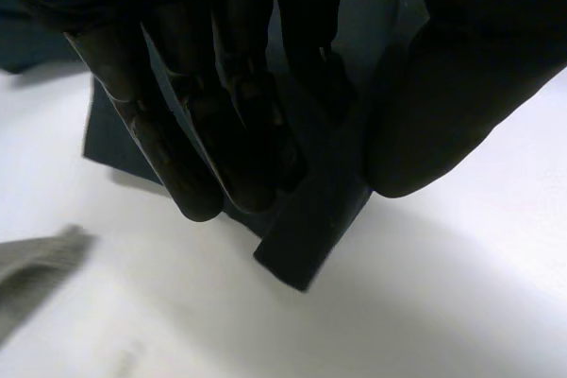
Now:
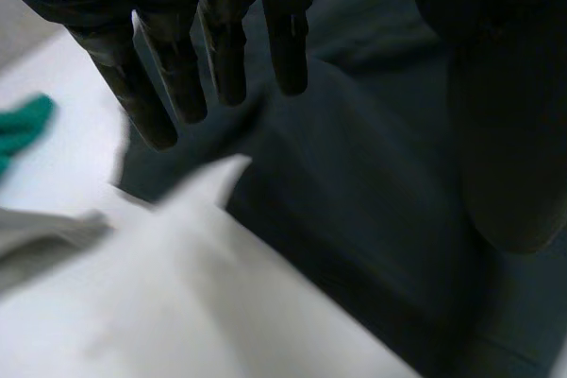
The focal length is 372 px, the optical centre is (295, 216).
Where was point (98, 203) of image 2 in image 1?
[70, 213]
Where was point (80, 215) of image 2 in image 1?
[55, 232]
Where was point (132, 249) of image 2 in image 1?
[125, 255]
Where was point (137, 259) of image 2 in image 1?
[134, 264]
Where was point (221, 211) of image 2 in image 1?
hidden
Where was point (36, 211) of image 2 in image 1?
[5, 240]
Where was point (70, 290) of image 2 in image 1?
[74, 317]
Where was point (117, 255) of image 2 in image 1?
[111, 265]
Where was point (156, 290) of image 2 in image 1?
[166, 292]
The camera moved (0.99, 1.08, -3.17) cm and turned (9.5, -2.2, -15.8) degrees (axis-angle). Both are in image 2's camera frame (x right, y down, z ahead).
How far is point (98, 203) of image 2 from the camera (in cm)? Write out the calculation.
Same point in image 1: (70, 213)
Lens distortion: small
Corrected for the turn = (70, 213) rotated by (-9.5, 2.2, 15.8) degrees = (90, 215)
Parallax in y = 215 - 203 = 12 px
Pixels from centre = 215 - 216 = -1 px
Depth = (focal length · move down - pixels from centre · move ahead) / parallax = (372 · 1.08 - (-1) · (-3.17)) / 12 = (401.76 - 3.17) / 12 = 398.59 / 12 = 33.2 cm
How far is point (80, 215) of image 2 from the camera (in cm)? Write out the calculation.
Same point in image 1: (55, 232)
Lens distortion: small
Corrected for the turn = (55, 232) rotated by (-9.5, 2.2, 15.8) degrees = (69, 229)
Parallax in y = 229 - 215 = 14 px
Pixels from centre = 229 - 216 = 13 px
Depth = (focal length · move down - pixels from centre · move ahead) / parallax = (372 · 1.08 - 13 · (-3.17)) / 14 = (401.76 - (-41.21)) / 14 = 442.97 / 14 = 31.6 cm
